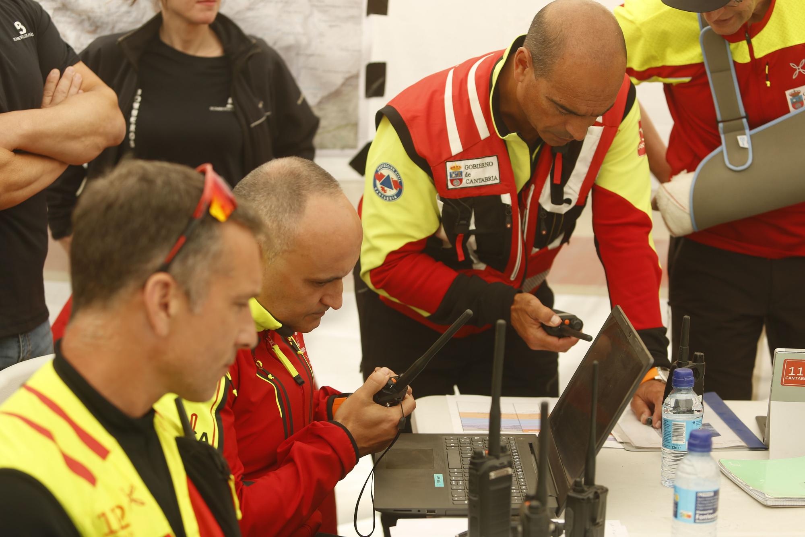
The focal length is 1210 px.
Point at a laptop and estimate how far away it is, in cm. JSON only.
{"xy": [449, 455], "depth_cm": 189.0}
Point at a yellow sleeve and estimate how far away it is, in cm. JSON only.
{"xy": [628, 231], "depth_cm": 226.5}
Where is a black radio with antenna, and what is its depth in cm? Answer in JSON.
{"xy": [491, 465], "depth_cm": 143.7}
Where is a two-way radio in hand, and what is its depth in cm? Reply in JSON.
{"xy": [417, 367], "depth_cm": 181.8}
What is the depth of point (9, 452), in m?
1.328
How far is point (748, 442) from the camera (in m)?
1.994
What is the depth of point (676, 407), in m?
1.851
